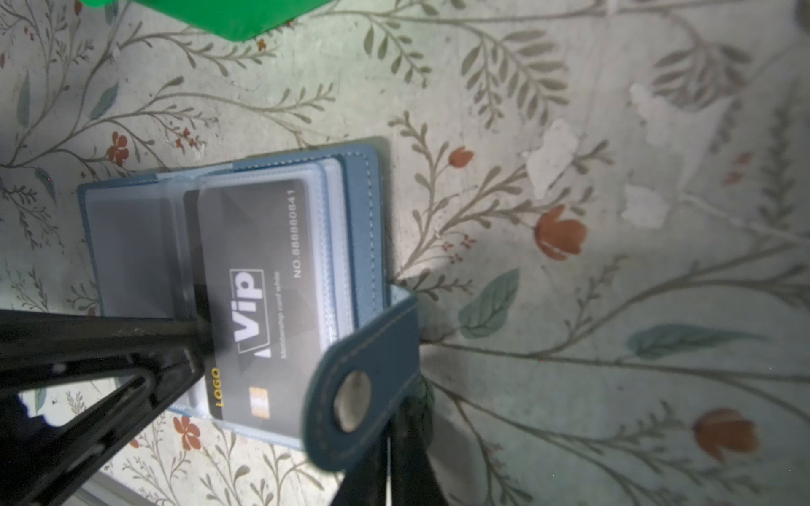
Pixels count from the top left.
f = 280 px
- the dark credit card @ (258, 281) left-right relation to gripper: Left
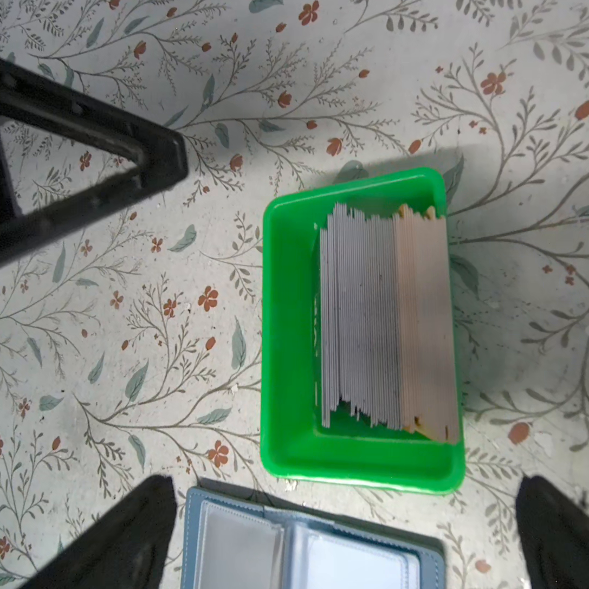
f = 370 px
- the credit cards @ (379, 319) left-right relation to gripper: Right
